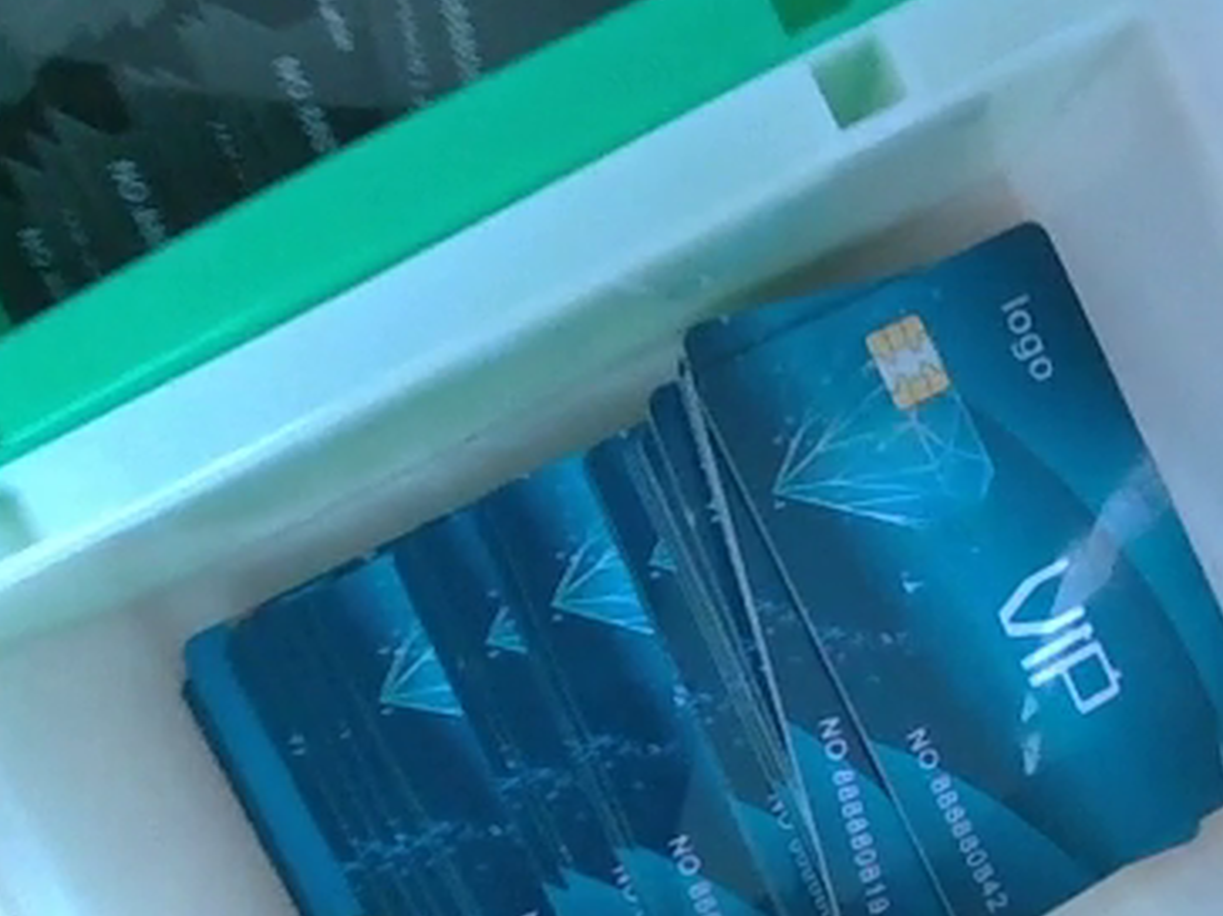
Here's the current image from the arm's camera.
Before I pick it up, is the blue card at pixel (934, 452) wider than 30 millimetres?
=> Yes.
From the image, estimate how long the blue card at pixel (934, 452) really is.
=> Approx. 85 millimetres.
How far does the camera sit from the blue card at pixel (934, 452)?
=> Approx. 173 millimetres.
